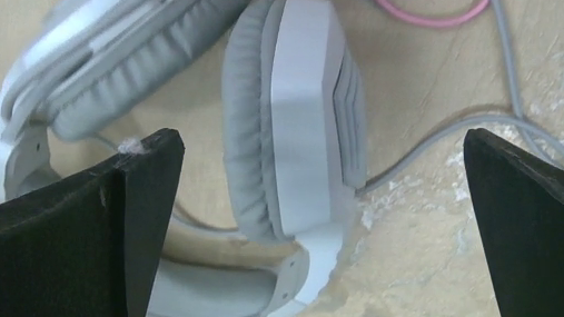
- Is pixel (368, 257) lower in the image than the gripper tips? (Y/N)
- Y.
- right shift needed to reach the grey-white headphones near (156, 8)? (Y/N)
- N.
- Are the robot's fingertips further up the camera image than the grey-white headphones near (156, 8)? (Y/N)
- N.
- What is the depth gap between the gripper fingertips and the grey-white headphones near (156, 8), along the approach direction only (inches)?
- Around 2.2 in forward.
